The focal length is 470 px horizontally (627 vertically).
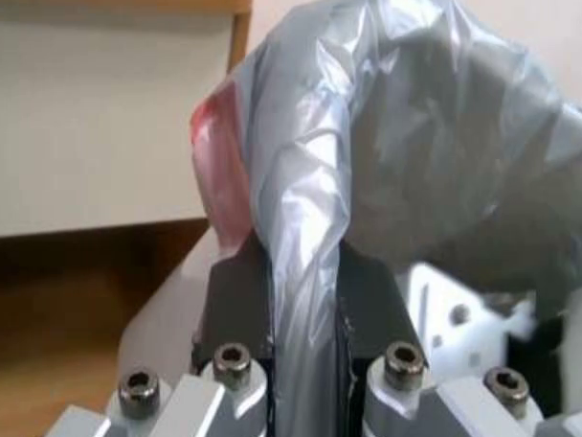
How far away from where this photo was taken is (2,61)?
29.0 centimetres

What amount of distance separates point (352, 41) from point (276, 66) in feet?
0.069

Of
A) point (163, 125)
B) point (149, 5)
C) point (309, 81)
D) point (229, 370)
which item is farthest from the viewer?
point (163, 125)

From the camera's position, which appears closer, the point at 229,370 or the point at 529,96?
the point at 229,370

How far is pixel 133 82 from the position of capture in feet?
1.107

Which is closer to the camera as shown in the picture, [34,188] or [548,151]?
[548,151]

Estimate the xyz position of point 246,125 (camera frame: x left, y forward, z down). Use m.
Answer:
(0.013, 0.131, -0.019)

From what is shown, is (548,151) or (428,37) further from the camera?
(548,151)

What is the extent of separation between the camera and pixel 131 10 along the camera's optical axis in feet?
1.024

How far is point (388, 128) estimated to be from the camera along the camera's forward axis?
156 millimetres

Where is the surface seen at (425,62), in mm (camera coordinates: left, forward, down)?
(-40, 145, -35)

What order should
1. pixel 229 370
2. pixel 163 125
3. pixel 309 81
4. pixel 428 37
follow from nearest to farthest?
1. pixel 229 370
2. pixel 309 81
3. pixel 428 37
4. pixel 163 125

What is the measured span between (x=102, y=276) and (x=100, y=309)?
0.049m

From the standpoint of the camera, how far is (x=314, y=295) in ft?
0.353

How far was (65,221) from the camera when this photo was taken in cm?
36.4

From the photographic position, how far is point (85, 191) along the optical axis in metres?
0.359

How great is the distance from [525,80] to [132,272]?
1.961 feet

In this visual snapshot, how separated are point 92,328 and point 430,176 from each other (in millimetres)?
522

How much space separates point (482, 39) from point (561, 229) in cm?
8.2

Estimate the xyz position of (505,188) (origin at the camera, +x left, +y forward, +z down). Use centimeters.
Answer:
(-7.9, 18.0, -0.8)

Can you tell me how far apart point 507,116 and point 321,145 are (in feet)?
0.267

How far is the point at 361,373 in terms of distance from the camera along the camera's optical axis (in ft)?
0.307

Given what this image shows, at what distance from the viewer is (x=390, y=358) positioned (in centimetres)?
8.9
